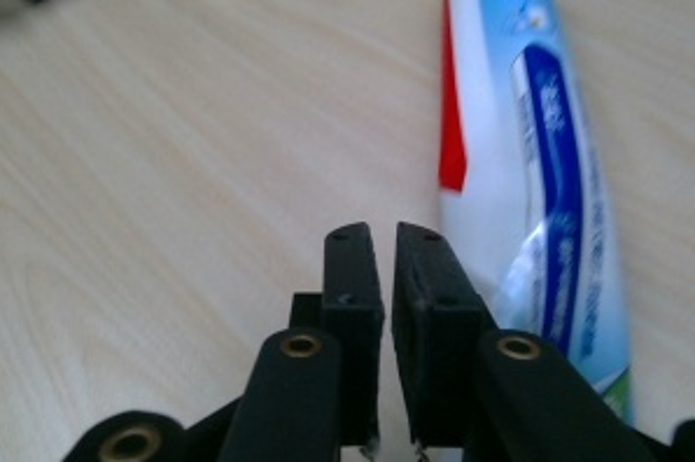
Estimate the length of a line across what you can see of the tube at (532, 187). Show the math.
True size ≈ 4.4 cm
Edge pixels: (441, 213), (601, 169)
Apparent size = sqrt((601 - 441)^2 + (213 - 169)^2) = 166 px
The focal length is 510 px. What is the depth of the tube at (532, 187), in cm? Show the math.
Depth = focal length * true size / apparent size = 510 * 4.4 / 166 = 13.5 cm
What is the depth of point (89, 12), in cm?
26.0
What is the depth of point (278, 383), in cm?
6.2
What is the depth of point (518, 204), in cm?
13.5
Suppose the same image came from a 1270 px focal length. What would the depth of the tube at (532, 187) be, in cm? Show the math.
Depth = focal length * true size / apparent size = 1270 * 4.4 / 166 = 33.7 cm
